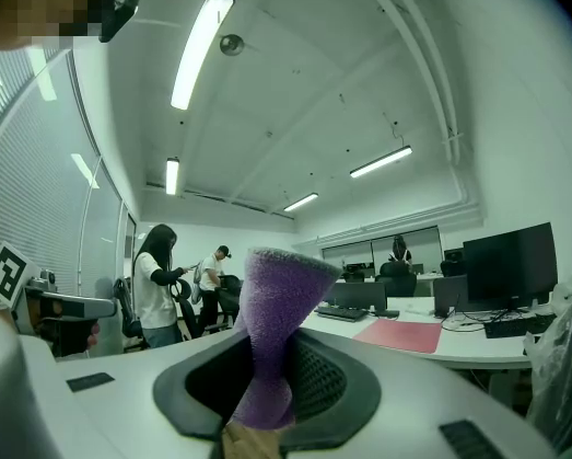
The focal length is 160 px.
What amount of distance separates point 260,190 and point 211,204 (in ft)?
5.048

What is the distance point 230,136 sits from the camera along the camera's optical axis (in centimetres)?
280.9

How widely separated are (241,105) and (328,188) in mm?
3177

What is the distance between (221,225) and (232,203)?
34.76 inches

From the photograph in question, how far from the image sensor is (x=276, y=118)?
2.552m

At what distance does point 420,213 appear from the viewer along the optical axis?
293.9cm

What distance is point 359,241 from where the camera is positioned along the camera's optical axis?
473.3 centimetres

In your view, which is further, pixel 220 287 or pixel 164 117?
pixel 164 117

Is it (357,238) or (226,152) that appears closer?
(226,152)

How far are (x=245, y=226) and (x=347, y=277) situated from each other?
332.7 cm

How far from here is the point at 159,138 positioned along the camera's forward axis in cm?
248.5

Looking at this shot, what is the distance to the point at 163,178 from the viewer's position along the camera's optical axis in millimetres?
3612

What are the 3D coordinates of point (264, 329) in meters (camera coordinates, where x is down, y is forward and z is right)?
(0.053, 0.079, -0.011)

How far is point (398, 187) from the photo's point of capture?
3.633 meters

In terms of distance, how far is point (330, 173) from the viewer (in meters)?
3.993

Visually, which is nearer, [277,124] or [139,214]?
[277,124]

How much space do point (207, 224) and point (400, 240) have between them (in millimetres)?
4626

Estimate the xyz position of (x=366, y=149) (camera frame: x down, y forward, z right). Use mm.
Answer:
(-1677, 3180, 1692)

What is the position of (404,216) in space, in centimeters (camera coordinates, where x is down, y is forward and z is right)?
(-32.1, 319.8, 252.8)

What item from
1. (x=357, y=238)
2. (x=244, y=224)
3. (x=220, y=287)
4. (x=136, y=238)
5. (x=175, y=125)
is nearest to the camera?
(x=220, y=287)

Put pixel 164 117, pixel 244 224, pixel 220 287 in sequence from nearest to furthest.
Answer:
pixel 220 287 < pixel 164 117 < pixel 244 224

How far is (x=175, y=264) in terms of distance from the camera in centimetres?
350.6

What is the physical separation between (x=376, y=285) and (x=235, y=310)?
5.088 ft
